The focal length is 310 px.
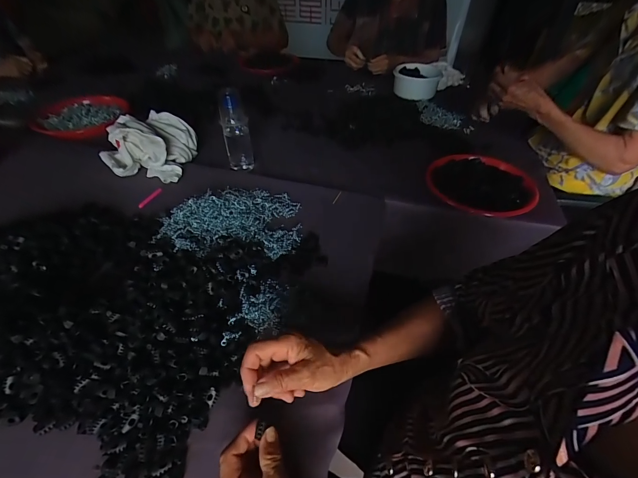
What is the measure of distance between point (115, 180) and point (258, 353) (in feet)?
1.942

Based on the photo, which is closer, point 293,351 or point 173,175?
point 293,351

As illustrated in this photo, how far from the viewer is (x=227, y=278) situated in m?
0.489

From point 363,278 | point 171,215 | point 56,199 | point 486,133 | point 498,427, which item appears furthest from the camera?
point 486,133

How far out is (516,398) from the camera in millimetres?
218

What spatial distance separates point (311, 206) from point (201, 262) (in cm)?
26.6

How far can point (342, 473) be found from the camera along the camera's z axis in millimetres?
494

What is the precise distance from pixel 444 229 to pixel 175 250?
0.532 meters

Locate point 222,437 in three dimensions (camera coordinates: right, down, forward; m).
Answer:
(-0.111, 0.229, 0.363)

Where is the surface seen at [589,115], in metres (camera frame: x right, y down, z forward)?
(0.631, -0.287, 0.734)

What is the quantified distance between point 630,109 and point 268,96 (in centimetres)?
97.6

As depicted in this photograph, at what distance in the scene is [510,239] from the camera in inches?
26.90

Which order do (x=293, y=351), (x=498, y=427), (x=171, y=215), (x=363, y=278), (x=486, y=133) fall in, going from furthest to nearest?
(x=486, y=133)
(x=171, y=215)
(x=363, y=278)
(x=293, y=351)
(x=498, y=427)

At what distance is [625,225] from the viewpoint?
0.704 ft

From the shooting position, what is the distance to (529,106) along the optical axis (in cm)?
71.1

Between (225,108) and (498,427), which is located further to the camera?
(225,108)

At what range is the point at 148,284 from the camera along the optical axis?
18.09 inches

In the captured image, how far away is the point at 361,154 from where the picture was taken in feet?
2.810

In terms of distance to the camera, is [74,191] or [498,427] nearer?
[498,427]

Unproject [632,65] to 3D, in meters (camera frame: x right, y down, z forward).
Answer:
(0.641, -0.355, 0.643)

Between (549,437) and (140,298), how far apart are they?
1.548 ft

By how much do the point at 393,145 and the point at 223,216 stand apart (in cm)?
53.0

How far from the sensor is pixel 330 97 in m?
1.197
